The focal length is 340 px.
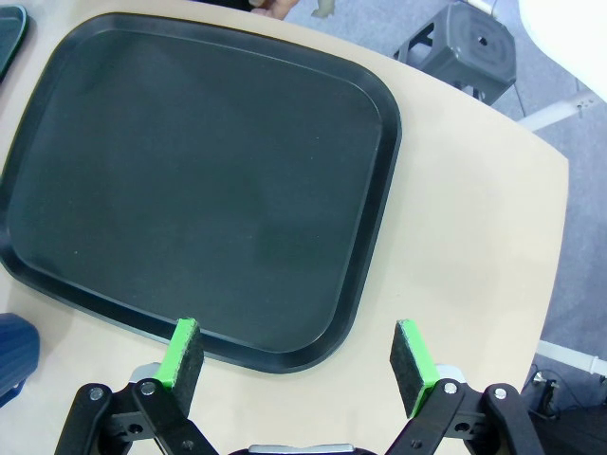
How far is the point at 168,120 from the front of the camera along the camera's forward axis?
260 mm

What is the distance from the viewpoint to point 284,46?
0.873ft

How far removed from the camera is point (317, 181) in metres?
0.275

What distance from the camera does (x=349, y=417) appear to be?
28.0cm

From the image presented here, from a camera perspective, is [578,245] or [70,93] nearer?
[70,93]

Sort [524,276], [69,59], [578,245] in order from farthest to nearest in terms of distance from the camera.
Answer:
[578,245]
[524,276]
[69,59]

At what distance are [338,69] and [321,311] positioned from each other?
206 millimetres

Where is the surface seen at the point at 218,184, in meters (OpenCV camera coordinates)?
(-0.068, -0.041, 0.265)

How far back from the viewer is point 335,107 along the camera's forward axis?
0.277 m

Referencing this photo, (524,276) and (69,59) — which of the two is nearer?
(69,59)

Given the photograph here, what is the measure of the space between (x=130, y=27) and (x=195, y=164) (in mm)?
161

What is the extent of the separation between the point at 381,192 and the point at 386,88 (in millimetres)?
92

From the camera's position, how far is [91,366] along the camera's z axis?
249mm

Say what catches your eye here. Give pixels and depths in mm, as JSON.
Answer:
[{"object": "tray", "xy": [190, 190], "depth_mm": 262}]

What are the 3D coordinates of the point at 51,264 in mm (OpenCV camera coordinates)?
(-223, 26, 244)

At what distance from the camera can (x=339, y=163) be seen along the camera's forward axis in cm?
27.7

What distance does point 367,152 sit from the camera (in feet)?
0.919

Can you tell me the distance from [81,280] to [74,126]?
13.7 centimetres
